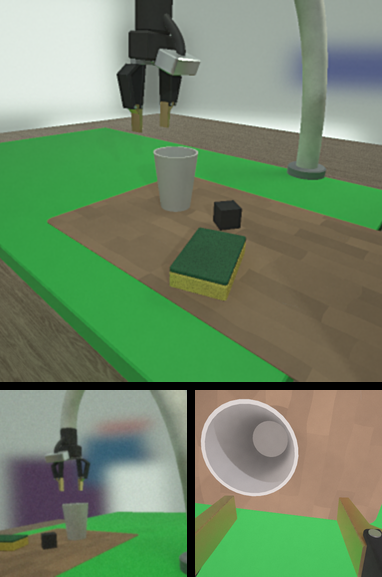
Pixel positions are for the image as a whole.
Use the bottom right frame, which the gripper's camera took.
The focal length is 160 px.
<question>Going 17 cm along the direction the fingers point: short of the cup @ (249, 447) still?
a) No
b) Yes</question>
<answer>a</answer>
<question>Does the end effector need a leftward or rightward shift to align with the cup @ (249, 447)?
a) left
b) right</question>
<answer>a</answer>
